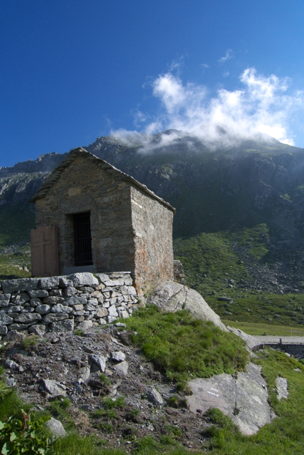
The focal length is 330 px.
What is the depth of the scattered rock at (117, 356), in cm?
757.0
